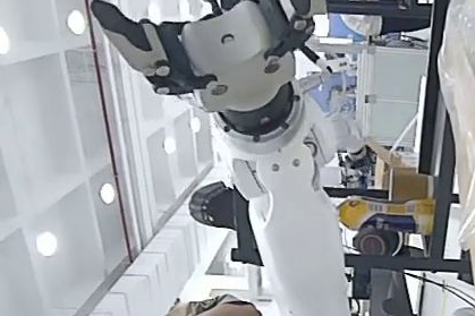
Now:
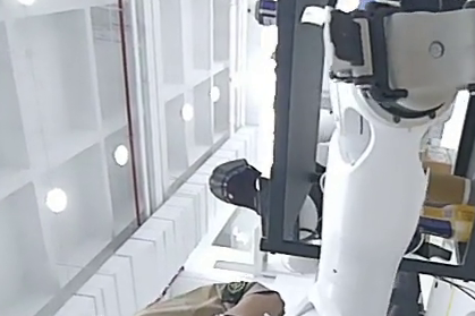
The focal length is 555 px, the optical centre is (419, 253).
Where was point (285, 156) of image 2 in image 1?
hidden
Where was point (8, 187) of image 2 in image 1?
out of view
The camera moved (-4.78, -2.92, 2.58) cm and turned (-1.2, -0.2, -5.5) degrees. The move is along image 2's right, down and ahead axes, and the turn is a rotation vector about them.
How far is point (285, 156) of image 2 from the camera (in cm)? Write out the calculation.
Same point in image 1: hidden, so can't triangulate
Depth ≈ 81.3 cm
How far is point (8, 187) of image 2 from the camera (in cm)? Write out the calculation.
Same point in image 1: out of view, so can't triangulate
Depth ≈ 408.6 cm
